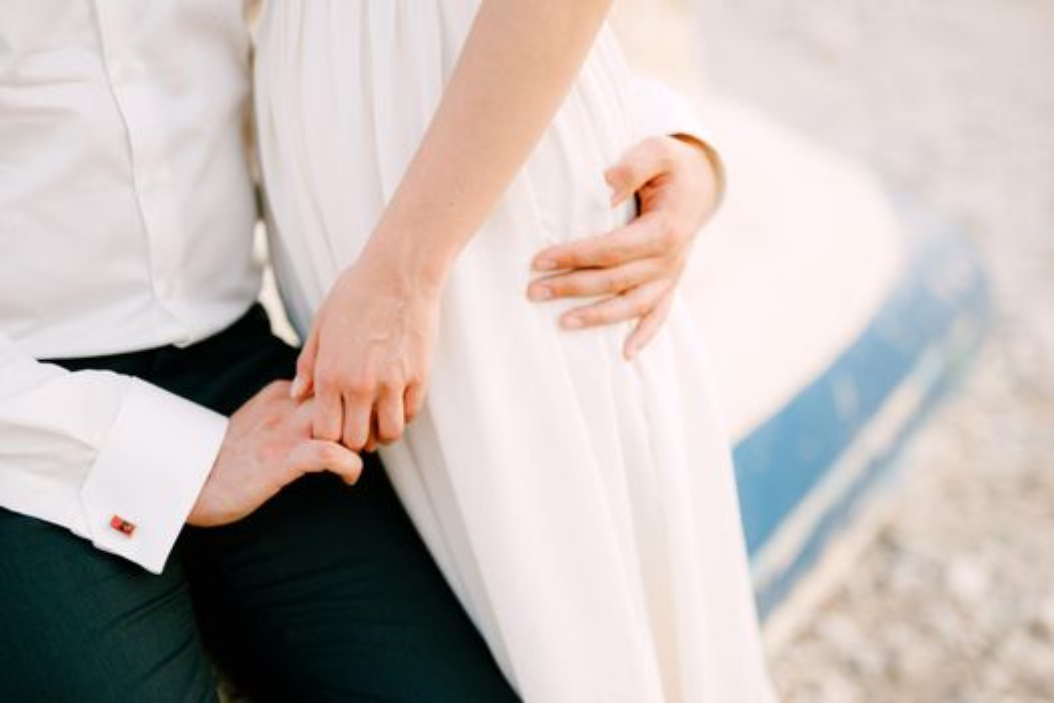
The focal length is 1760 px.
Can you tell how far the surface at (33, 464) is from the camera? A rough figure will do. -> It's roughly 109 centimeters from the lens.
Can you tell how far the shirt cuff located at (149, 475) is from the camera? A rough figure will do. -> It's roughly 110 centimeters from the lens.
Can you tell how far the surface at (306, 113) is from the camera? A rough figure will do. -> It's roughly 110 centimeters from the lens.
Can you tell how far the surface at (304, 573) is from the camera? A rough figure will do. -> It's roughly 118 centimeters from the lens.
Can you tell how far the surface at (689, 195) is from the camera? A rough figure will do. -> It's roughly 118 centimeters from the lens.
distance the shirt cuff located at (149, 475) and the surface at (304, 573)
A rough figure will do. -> About 14 centimeters, straight-line.
